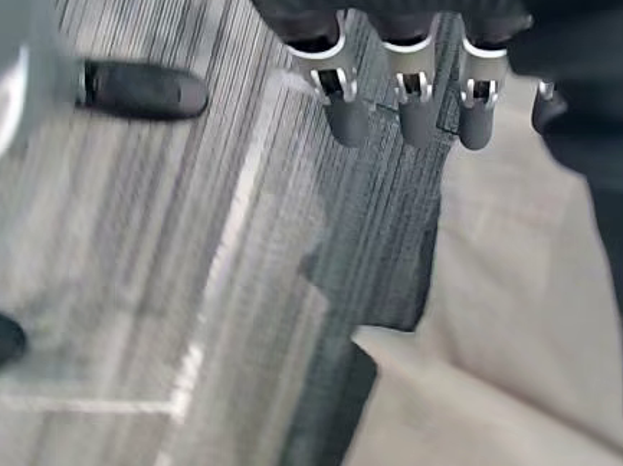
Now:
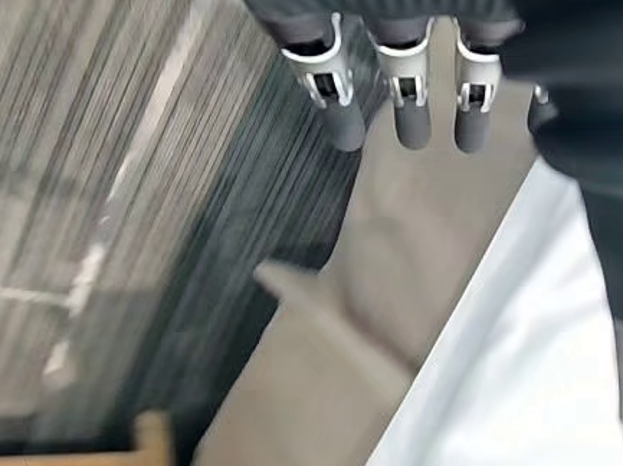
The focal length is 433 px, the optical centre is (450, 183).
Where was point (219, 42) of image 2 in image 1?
[289, 129]
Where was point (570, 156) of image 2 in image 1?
on the gripper
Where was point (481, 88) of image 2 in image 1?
on the gripper
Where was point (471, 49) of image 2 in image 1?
on the gripper
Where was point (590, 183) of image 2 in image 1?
on the gripper
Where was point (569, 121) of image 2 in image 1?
on the gripper
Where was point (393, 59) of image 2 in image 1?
on the gripper
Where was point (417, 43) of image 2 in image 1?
on the gripper
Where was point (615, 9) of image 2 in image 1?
on the gripper
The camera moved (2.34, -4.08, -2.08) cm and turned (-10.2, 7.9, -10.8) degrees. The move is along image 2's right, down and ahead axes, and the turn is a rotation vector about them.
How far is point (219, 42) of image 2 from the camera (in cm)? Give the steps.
Same point in image 1: (289, 129)
Lens distortion: small
Corrected for the turn = (289, 129) rotated by (10.2, -7.9, 10.8) degrees = (230, 3)
Disparity in y = 3 - 42 = -39 px
Pixels from centre = 3 - 183 = -180 px
Depth = (focal length * move down - pixels from centre * move ahead) / disparity = (433 * (-4.08) - (-180) * (-2.08)) / (-39) = (-1766.64 - 374.4) / (-39) = -2141.04 / (-39) = 54.9 cm
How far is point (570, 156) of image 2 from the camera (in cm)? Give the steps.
Same point in image 1: it moves with the camera, so can't triangulate
Depth ~ 6.3 cm
